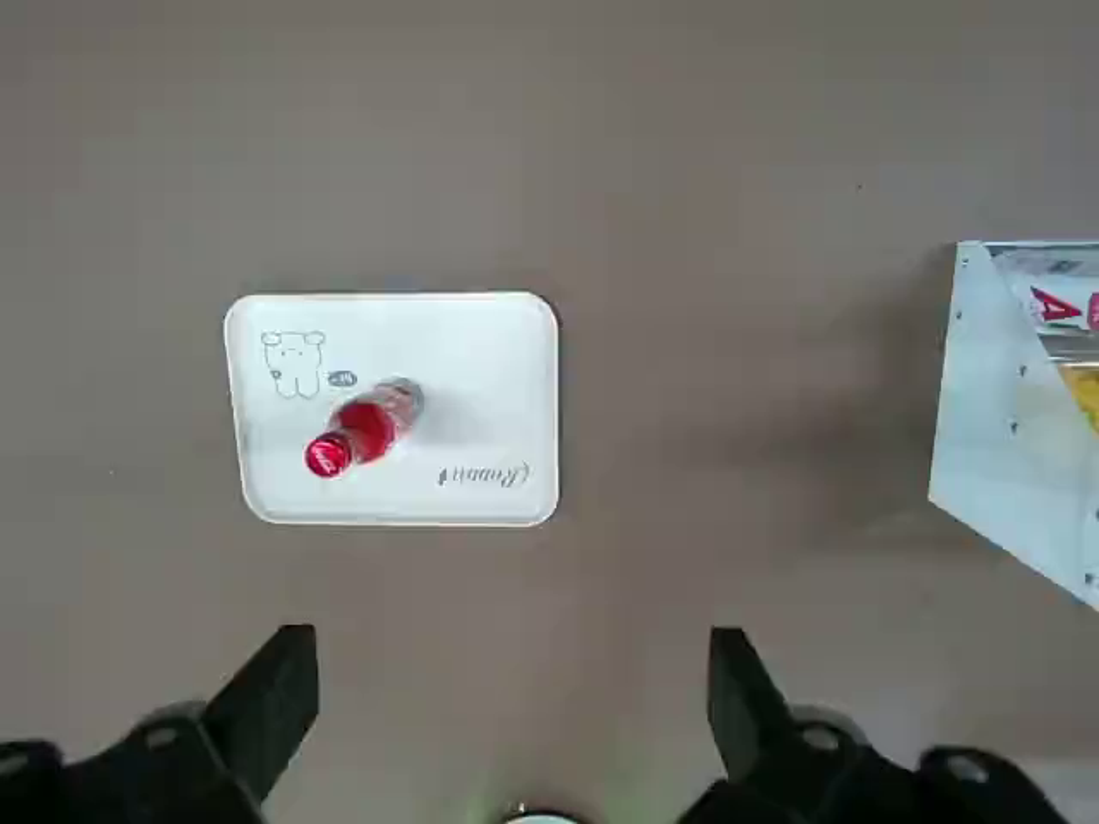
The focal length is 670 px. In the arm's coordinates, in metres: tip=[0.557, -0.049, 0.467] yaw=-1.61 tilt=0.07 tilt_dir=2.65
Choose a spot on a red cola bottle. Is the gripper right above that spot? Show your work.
Red cola bottle: at (358, 431)
Spot straight below the gripper: (568, 379)
Error right in the image ≈ -0.148 m
Error up in the image ≈ -0.020 m
Image right, in the arm's axes = (cos(yaw), sin(yaw)) = (cos(-1.61), sin(-1.61)) = (-0.039, -0.999)
Image up, in the arm's axes = (-sin(yaw), cos(yaw)) = (0.999, -0.039)
Move = error right * image right + error up * image up = -0.148 * (-0.039, -0.999) + (-0.020) * (0.999, -0.039) = (-0.014, 0.149) m
Target = tip + move = (0.557, -0.049) + (-0.014, 0.149) = (0.543, 0.100) m
Length of the move = sqrt((-0.014)^2 + 0.149^2) = 0.150 m
Lined up (within 0.02 m)? 0.150 >= 0.02, so no
